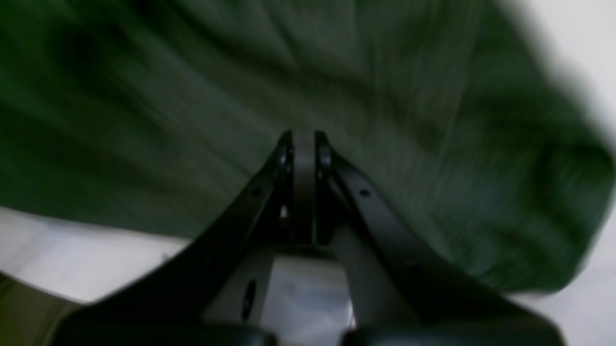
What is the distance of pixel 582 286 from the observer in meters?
0.173

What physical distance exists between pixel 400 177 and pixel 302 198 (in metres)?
0.097

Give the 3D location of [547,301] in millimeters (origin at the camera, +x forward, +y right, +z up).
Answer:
(175, 162, -86)

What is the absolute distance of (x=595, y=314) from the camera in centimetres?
17.6

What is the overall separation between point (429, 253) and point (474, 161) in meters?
0.138

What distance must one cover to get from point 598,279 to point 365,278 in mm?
209

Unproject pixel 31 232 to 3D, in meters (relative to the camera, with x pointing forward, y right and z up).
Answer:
(0.172, -0.184, -0.040)

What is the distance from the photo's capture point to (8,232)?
0.567ft

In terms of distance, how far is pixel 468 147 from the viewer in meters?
0.169

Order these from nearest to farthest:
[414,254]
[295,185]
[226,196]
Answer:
[414,254]
[295,185]
[226,196]

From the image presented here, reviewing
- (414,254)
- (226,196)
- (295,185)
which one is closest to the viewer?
(414,254)

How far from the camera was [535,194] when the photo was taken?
17.0 centimetres

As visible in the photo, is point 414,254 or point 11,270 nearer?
point 414,254

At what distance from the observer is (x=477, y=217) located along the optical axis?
0.562ft

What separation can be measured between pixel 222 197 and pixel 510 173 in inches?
7.20

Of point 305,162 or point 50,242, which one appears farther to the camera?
point 50,242

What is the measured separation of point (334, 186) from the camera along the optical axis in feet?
0.289

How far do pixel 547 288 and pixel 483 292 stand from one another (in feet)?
0.589

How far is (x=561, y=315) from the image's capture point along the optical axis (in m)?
0.176

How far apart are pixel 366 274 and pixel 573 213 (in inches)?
7.06

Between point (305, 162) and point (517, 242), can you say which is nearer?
point (305, 162)

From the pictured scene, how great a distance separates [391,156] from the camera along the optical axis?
168mm

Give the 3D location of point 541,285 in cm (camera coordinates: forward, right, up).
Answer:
(16.9, 15.1, -7.3)
